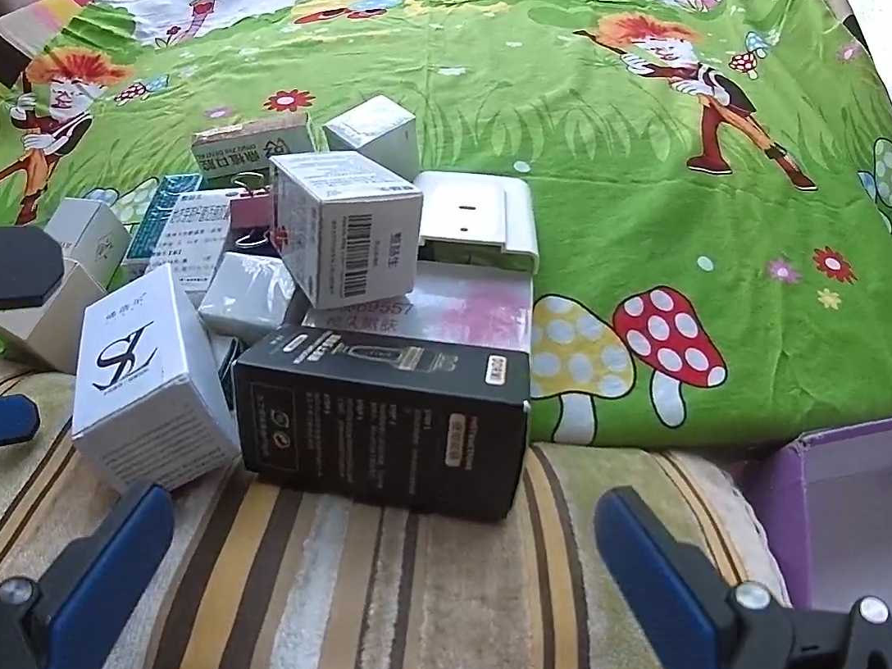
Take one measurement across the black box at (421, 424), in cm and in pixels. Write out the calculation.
True span ≈ 8.2 cm
Edges: (236, 400), (527, 439)
Apparent span = √((527 - 236)² + (439 - 400)²) = 294 px
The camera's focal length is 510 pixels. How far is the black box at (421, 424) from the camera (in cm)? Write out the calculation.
Depth = focal length · true span / apparent span = 510 · 8.2 / 294 = 14.2 cm
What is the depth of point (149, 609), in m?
0.112
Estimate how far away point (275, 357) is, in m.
0.142
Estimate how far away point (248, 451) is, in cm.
14.8
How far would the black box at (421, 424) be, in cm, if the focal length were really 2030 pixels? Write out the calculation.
Depth = focal length · true span / apparent span = 2030 · 8.2 / 294 = 56.6 cm
